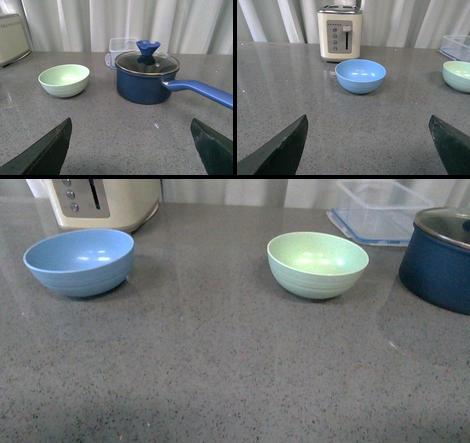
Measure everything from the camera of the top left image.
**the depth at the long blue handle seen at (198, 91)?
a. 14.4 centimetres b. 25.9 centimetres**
b

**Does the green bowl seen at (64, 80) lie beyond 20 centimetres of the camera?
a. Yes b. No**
a

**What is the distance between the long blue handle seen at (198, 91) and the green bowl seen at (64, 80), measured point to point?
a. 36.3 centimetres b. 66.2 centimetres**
a

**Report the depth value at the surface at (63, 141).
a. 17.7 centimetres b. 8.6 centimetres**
b

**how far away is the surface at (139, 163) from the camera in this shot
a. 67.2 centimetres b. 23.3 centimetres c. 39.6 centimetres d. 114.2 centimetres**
b

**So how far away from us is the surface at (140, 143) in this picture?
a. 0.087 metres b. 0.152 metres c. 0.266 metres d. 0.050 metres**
c

